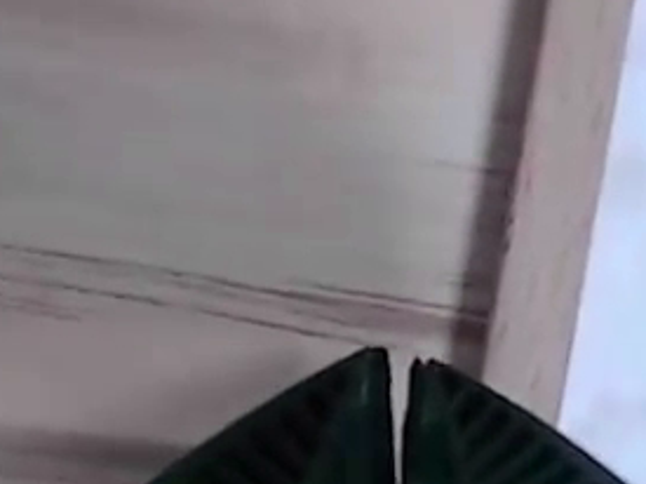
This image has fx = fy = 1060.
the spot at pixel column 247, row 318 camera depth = 13.8 cm
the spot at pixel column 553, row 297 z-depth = 13.0 cm
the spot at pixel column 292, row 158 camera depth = 13.4 cm
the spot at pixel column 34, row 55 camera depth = 13.5 cm
